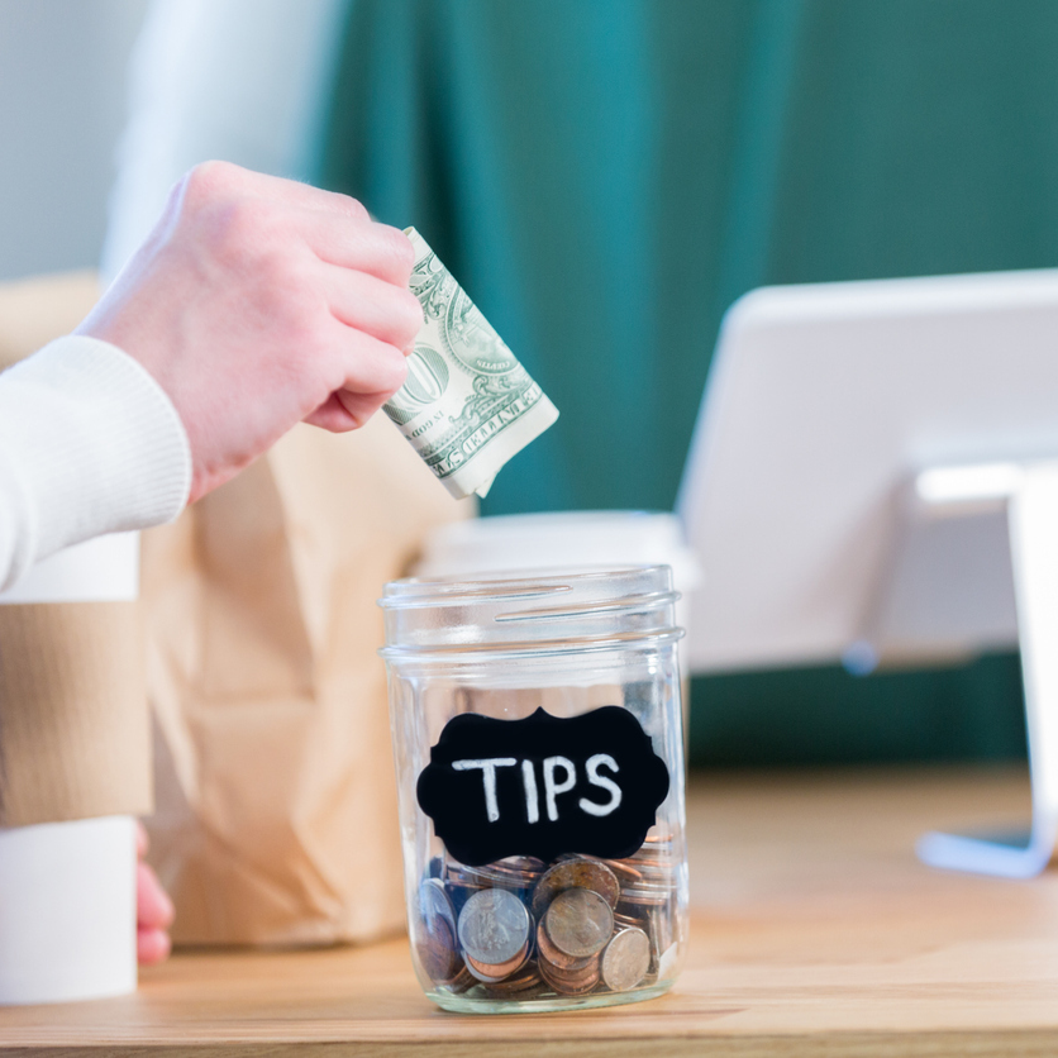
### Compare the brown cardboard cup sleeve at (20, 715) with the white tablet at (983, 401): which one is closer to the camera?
The brown cardboard cup sleeve.

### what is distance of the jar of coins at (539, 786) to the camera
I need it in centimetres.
56.5 cm.

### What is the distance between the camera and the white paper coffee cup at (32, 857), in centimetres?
61.9 cm.

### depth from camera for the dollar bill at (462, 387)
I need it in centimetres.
60.3 cm.

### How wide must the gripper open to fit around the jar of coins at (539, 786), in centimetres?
7.5 cm.

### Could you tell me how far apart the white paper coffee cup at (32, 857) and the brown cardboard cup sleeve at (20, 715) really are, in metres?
0.041 m.

